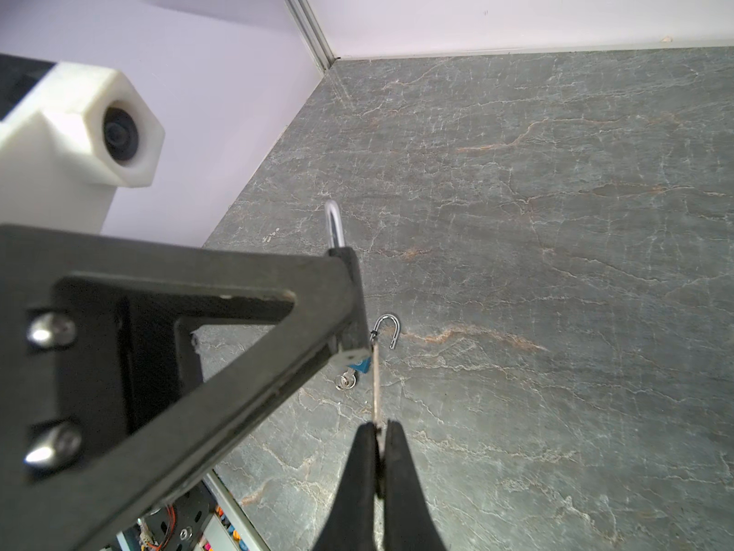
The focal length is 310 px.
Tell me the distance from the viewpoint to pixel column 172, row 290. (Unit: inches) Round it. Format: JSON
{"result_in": 3}
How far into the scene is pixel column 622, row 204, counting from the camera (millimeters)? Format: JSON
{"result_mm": 320}
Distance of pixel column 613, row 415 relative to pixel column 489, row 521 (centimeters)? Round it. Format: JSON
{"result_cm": 13}
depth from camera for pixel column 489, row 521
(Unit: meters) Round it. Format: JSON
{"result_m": 0.27}
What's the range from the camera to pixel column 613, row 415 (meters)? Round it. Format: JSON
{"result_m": 0.26}
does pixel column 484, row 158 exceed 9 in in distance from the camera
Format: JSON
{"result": true}
